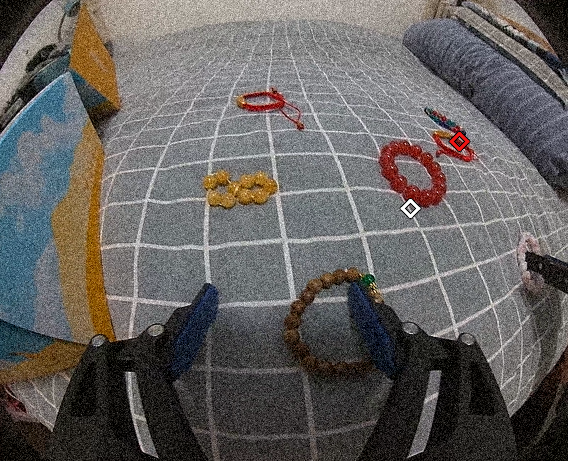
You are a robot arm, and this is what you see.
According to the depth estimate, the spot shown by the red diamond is 8.0 inches from the camera.
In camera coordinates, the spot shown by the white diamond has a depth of 5.6 inches.
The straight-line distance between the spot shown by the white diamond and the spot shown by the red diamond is 7.4 inches.
